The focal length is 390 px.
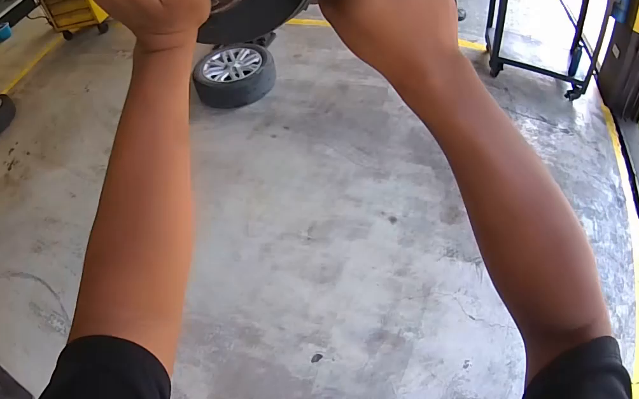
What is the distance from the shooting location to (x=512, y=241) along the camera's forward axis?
0.894ft

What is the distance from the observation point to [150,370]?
0.253 meters

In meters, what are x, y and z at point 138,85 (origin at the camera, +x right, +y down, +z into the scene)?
(-0.144, -0.096, 0.286)

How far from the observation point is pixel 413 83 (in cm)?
24.9

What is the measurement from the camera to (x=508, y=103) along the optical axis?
7.351 feet

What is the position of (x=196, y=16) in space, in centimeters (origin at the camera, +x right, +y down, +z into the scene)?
(-8.6, -14.1, 26.3)

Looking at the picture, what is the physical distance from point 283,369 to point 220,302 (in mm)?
421

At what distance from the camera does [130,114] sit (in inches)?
11.31

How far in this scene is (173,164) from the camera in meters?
0.304

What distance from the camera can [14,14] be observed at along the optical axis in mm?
3928

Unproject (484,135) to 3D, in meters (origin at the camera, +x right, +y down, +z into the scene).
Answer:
(0.116, -0.043, 0.252)

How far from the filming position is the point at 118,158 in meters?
0.290

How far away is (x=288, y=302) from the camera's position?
5.365 ft
